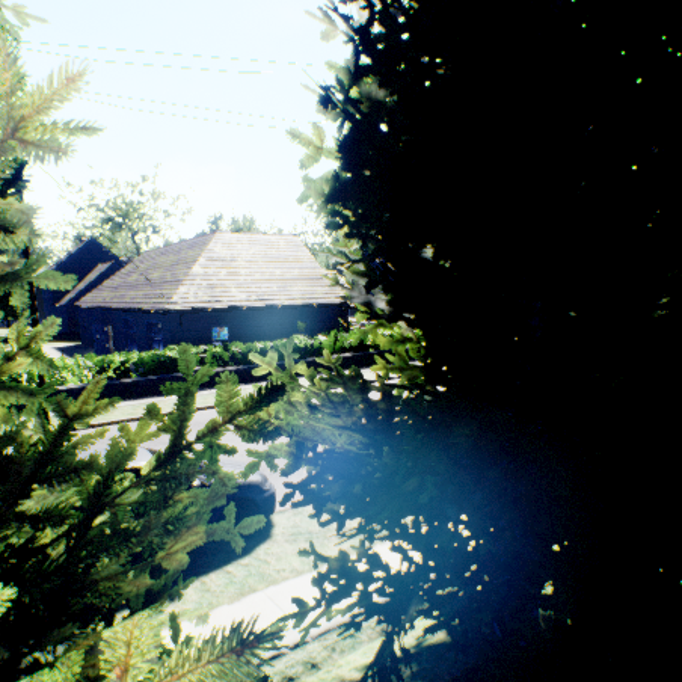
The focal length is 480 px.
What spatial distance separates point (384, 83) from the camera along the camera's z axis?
4.21m

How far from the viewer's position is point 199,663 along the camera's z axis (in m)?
0.85

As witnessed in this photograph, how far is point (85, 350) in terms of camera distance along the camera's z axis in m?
36.3

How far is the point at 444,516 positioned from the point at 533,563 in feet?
4.94

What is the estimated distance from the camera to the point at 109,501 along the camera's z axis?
1586 mm

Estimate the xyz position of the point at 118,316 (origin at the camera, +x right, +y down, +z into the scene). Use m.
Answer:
(-14.50, -1.60, 30.35)

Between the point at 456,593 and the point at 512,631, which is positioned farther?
the point at 456,593

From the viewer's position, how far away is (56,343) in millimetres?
42799

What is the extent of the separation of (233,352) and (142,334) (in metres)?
6.80

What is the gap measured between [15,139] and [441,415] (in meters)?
2.60

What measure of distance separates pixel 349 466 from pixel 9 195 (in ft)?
11.4

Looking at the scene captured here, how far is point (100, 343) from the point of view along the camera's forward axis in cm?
3280

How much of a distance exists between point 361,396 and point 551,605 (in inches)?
99.6

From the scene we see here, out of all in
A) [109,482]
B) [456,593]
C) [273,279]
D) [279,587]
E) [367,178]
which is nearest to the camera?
[109,482]

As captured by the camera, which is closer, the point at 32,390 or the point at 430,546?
the point at 32,390

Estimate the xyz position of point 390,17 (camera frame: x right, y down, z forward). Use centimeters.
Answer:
(33, -229, 368)

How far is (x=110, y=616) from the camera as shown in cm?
247

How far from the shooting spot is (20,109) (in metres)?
1.23

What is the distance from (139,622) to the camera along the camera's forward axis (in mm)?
865

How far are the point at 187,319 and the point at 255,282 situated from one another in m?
4.96

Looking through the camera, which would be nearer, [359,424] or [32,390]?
[32,390]

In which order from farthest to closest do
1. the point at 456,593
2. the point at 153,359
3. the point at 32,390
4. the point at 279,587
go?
1. the point at 153,359
2. the point at 279,587
3. the point at 456,593
4. the point at 32,390

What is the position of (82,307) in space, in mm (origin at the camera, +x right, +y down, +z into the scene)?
(-21861, -2843, 39170)
